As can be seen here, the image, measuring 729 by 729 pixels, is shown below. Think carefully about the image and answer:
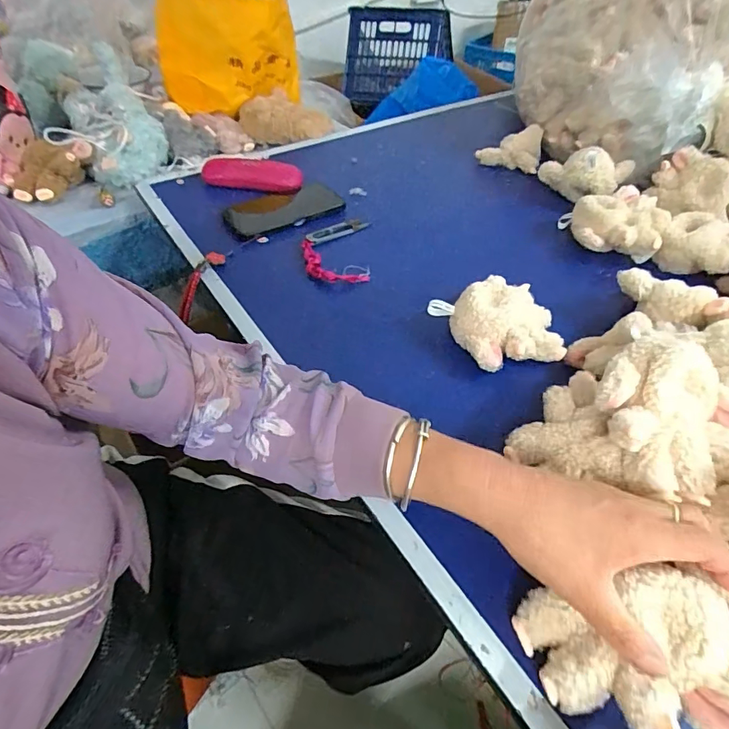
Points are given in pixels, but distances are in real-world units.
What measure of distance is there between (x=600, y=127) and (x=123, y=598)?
32.78 inches

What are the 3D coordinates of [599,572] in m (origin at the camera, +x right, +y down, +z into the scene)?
(0.135, 0.120, 0.258)

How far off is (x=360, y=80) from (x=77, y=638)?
170.4 cm

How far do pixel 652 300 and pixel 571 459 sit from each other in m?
0.221

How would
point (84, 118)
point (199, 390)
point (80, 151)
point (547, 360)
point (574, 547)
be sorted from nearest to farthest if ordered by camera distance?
1. point (574, 547)
2. point (199, 390)
3. point (547, 360)
4. point (80, 151)
5. point (84, 118)

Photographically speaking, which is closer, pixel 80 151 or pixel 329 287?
pixel 329 287

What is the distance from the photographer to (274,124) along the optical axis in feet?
2.560

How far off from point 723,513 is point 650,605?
10.2 centimetres

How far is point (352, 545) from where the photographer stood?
41.4cm

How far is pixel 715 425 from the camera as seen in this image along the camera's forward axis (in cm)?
34.2

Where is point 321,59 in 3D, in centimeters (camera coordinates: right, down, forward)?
(-15.2, -107.4, 158.1)

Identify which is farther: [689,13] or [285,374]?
[689,13]

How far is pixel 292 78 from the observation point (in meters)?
0.831

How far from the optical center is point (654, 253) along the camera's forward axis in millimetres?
577

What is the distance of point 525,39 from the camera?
2.658 feet

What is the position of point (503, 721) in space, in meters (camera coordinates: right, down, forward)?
(0.212, 0.545, 0.684)

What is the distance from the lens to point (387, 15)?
1331 mm

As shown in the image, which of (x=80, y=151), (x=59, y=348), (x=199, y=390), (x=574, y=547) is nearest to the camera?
(x=59, y=348)

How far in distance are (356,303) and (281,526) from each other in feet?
0.862

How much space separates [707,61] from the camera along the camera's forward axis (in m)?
0.598

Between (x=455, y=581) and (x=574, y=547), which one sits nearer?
(x=574, y=547)

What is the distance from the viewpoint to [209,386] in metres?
0.319

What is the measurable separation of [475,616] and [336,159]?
2.271 ft
